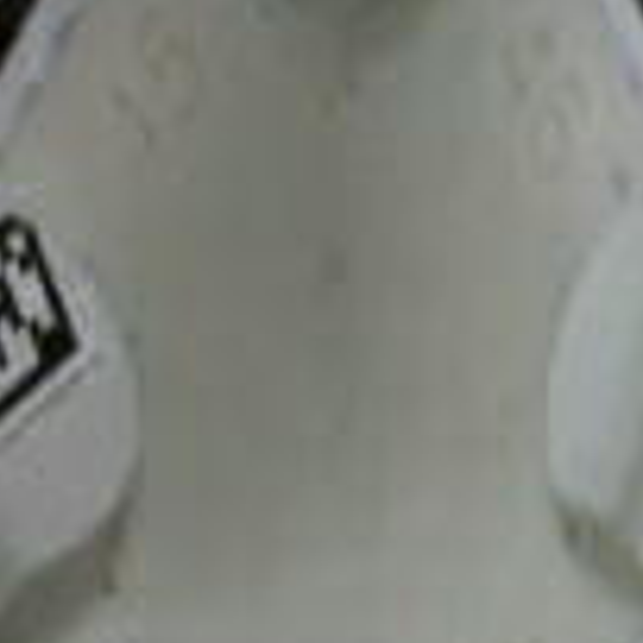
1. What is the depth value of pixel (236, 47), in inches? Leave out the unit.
3.5
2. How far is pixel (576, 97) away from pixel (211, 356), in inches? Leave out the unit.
1.5
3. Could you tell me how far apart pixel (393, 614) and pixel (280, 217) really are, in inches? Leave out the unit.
1.0
